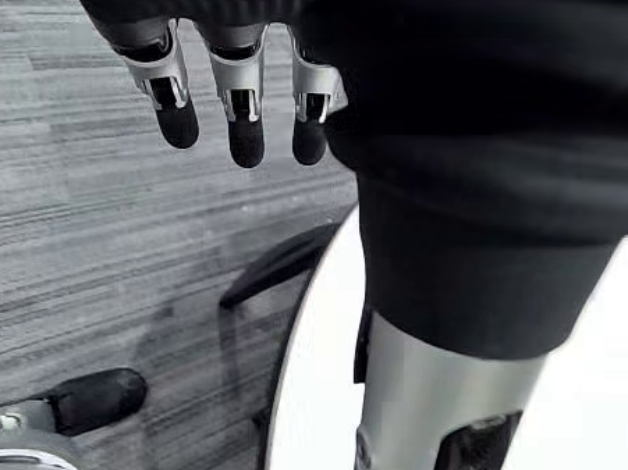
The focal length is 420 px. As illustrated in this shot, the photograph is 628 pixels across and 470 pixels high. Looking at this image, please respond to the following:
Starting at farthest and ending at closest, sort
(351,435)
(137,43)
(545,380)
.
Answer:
(545,380) → (351,435) → (137,43)

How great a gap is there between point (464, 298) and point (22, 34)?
86.0cm

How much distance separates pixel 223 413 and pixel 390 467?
63.9 centimetres

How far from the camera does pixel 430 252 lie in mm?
60

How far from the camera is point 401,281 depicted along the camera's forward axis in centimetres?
6.6

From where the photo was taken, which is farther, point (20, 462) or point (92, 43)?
point (92, 43)

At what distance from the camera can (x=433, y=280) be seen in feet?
0.203

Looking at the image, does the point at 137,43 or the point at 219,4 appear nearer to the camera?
the point at 219,4

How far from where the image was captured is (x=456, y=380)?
0.225ft

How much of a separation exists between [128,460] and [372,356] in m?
0.649

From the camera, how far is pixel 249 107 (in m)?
0.177

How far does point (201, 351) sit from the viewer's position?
0.669m

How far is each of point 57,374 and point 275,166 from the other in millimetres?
474

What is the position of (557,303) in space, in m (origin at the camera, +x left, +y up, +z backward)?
(-0.035, -0.010, -0.061)

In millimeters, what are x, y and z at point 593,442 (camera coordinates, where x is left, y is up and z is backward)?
(-280, -208, -424)

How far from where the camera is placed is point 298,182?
820 millimetres

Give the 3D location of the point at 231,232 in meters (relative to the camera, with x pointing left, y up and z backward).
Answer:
(0.143, 0.005, -0.736)

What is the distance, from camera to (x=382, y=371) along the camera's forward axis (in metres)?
0.077

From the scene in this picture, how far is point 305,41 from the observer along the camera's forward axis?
0.224ft

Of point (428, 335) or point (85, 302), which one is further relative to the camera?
point (85, 302)

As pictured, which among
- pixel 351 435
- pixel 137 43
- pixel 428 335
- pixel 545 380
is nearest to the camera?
pixel 428 335

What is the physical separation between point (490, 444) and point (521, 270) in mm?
39

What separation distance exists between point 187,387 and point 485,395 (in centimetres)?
65.2
